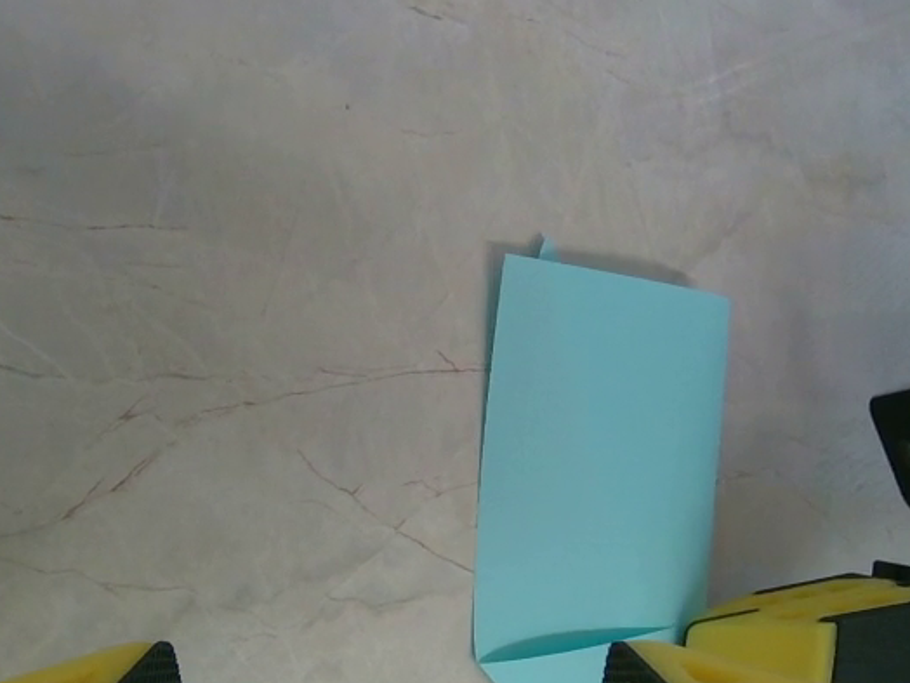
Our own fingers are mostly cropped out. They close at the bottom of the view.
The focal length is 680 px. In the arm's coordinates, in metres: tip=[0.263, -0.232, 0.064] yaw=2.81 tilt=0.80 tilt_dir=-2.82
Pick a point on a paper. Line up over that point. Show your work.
Paper: at (605, 450)
Where the gripper would land: (231, 605)
Gap right in the image ≈ 0.111 m
Gap up in the image ≈ 0.025 m
Image right, in the arm's axes = (cos(yaw), sin(yaw)) = (cos(2.81), sin(2.81)) = (-0.946, 0.326)
Image up, in the arm's axes = (-sin(yaw), cos(yaw)) = (-0.326, -0.946)
Move = gap right × image right + gap up × image up = 0.111 × (-0.946, 0.326) + 0.025 × (-0.326, -0.946) = (-0.113, 0.013) m
Target = tip + move = (0.263, -0.232) + (-0.113, 0.013) = (0.150, -0.219) m
Length of the move = √((-0.113)² + 0.013²) = 0.114 m
Lined up before the move (within 0.02 m)? 0.114 ≥ 0.02, so no
